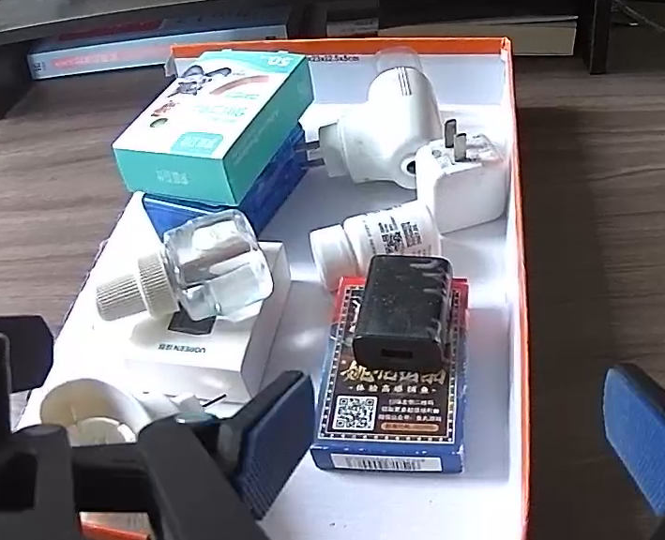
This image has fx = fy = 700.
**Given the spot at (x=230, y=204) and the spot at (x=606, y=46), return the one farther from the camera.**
In terms of distance to the camera, between the spot at (x=230, y=204) and the spot at (x=606, y=46) the larger belongs to the spot at (x=606, y=46).

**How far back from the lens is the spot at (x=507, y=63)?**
The spot at (x=507, y=63) lies at roughly 38.9 centimeters from the camera.

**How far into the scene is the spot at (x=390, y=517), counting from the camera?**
In camera coordinates, the spot at (x=390, y=517) has a depth of 25.3 centimeters.

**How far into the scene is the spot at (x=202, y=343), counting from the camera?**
The range from the camera to the spot at (x=202, y=343) is 29.5 centimeters.

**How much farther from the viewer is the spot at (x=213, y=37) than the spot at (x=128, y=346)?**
Relative to the camera, the spot at (x=213, y=37) is deeper than the spot at (x=128, y=346) by 22.8 centimeters.

